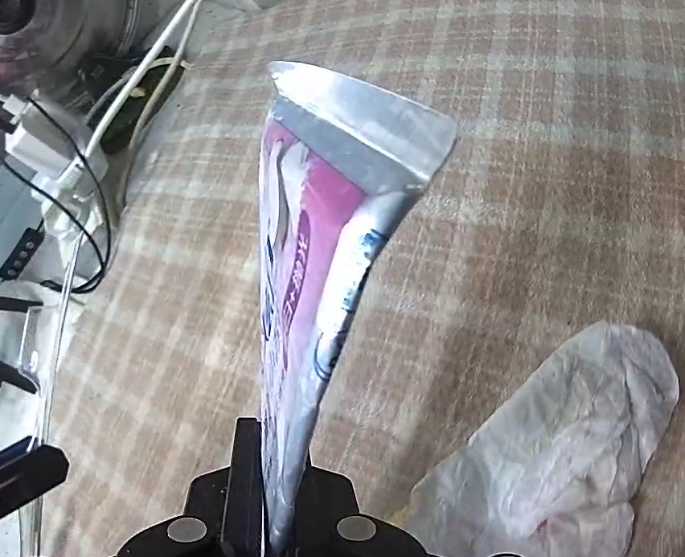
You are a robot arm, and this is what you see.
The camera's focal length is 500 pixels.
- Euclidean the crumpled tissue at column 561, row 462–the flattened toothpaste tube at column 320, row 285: 13.5 cm.
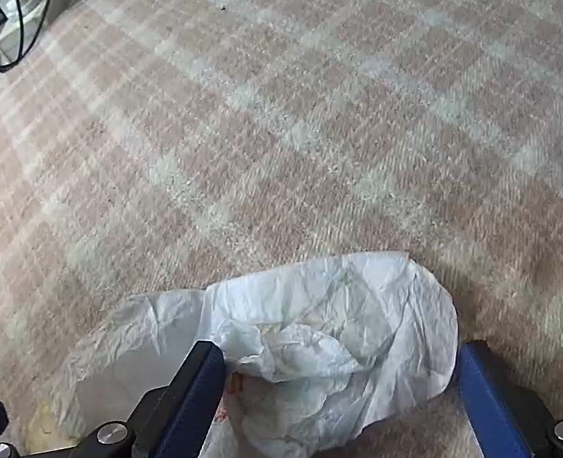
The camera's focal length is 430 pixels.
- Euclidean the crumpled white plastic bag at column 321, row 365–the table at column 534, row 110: 13.0 cm.
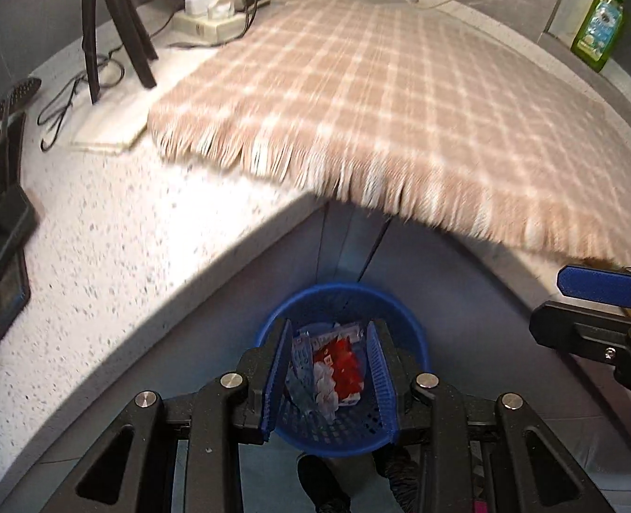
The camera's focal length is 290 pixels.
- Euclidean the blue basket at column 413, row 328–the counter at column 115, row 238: 37.8 cm.
